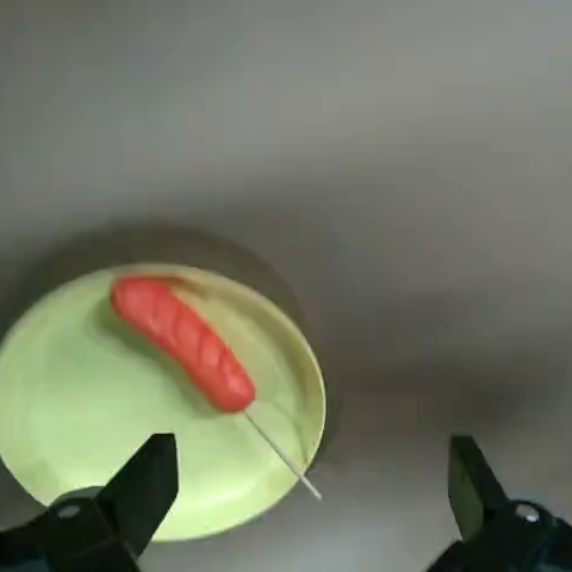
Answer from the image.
Query: For the yellow plate at (88, 405), what's the left/right correction for the gripper? No need to be exact. Write numbers in words.
Result: left by six inches
Query: Forward gap along the gripper's axis between gripper tips and the yellow plate at (88, 405)? No need to be exact. Write numbers in words.
Result: four inches
